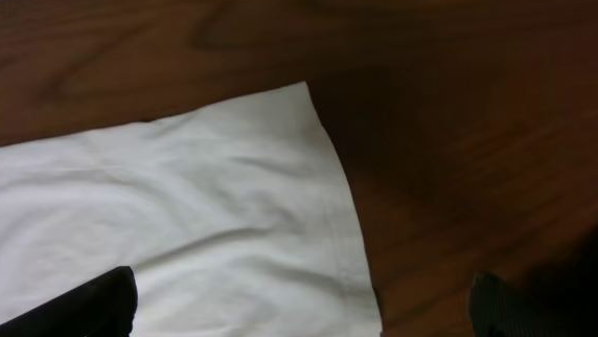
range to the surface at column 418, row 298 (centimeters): 22
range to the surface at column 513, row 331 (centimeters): 8
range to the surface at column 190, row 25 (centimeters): 28
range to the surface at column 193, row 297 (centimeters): 24
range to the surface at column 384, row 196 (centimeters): 24
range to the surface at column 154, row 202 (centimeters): 25
